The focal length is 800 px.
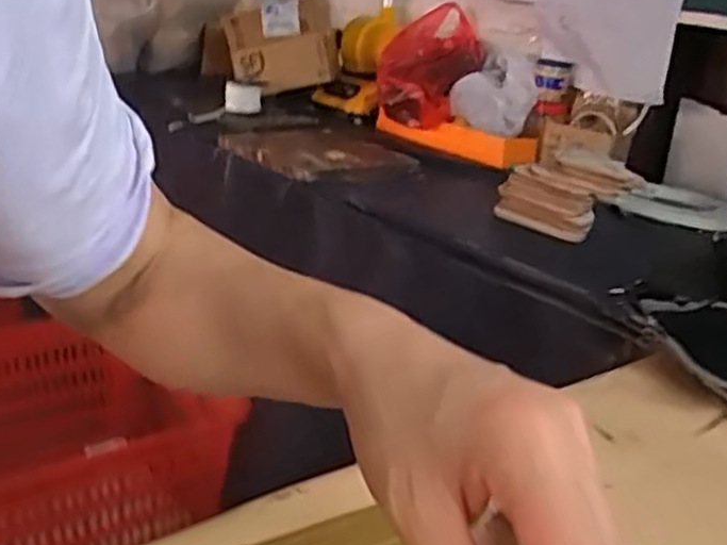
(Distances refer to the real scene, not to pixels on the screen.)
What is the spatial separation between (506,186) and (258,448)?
0.614 metres

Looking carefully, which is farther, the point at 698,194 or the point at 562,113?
the point at 562,113

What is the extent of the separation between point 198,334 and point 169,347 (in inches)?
0.96

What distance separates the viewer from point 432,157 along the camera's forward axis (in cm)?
144.0

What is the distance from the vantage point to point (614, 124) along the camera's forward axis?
1430 mm

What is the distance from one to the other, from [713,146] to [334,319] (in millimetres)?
1332

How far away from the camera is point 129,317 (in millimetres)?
399

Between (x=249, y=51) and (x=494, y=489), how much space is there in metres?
1.583

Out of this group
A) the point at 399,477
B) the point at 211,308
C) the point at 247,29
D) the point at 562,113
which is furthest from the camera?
the point at 247,29

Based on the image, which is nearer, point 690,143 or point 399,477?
point 399,477

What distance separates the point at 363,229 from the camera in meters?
1.101

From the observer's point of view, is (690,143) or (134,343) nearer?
(134,343)

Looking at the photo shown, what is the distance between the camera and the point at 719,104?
4.960 feet

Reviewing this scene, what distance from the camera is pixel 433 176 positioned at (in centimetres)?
133.9

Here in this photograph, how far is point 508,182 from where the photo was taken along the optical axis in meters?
1.109

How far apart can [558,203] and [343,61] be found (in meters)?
0.923

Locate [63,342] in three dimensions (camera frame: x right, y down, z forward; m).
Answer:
(-0.639, 0.148, 1.695)

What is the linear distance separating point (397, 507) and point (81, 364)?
1594 mm

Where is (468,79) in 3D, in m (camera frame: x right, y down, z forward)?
(0.207, -0.380, 1.583)

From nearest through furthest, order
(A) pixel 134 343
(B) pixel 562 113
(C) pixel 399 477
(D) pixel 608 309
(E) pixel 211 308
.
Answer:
(C) pixel 399 477 < (E) pixel 211 308 < (A) pixel 134 343 < (D) pixel 608 309 < (B) pixel 562 113

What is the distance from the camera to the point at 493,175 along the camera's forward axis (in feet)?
4.462

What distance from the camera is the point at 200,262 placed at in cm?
37.5

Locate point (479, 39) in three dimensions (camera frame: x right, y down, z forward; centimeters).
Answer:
(23.8, -47.9, 165.4)
